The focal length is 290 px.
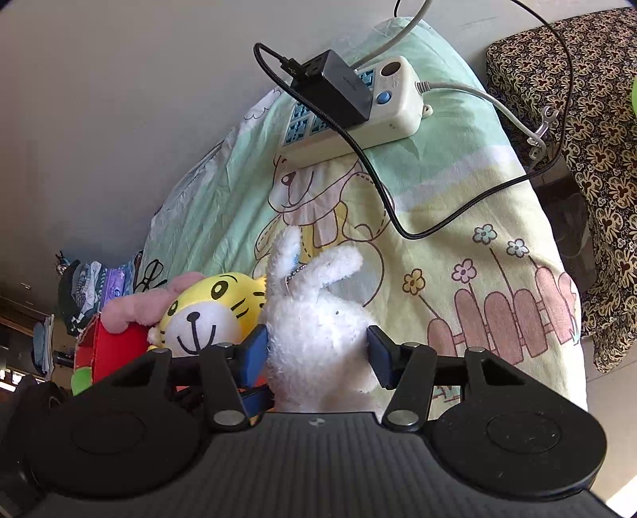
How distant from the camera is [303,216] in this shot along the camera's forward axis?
305mm

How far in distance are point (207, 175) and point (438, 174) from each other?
451mm

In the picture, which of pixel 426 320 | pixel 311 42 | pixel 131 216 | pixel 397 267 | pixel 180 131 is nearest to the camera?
pixel 426 320

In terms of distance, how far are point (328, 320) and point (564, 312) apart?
14.4 cm

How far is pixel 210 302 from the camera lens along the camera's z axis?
24.4 cm

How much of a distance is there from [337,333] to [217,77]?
49.8 centimetres

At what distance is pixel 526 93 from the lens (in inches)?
11.71

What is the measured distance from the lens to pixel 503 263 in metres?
0.164

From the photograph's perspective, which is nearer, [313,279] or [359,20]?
[313,279]

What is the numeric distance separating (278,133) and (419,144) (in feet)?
0.753

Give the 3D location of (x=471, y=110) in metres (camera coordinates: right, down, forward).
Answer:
(0.135, -0.131, 0.214)

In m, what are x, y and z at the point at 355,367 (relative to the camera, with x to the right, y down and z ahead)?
(0.017, 0.050, 0.129)

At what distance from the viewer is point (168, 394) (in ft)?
0.215

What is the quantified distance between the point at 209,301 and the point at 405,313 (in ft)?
0.530

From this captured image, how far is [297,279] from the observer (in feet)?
0.465

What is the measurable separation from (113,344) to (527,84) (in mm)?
684

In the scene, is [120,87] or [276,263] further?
[120,87]

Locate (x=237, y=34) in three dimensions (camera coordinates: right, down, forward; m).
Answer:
(-0.129, -0.357, 0.361)

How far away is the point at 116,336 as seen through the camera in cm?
32.3

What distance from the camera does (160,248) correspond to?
587mm

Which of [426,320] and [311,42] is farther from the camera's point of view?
[311,42]

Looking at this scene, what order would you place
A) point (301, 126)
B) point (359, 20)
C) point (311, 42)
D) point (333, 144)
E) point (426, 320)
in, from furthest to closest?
point (311, 42)
point (359, 20)
point (301, 126)
point (333, 144)
point (426, 320)

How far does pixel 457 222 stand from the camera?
19.3 cm
